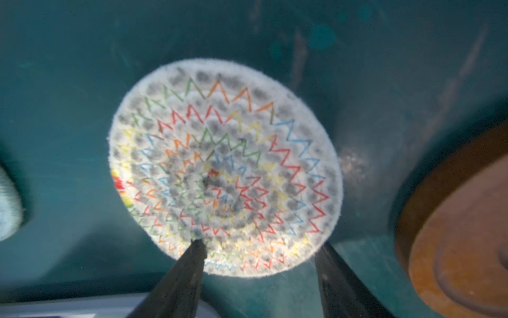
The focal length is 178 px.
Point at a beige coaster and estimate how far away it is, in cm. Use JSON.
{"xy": [225, 165], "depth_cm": 7.5}
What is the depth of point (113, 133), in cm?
7.5
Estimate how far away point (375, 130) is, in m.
0.07
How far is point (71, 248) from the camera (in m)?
0.12
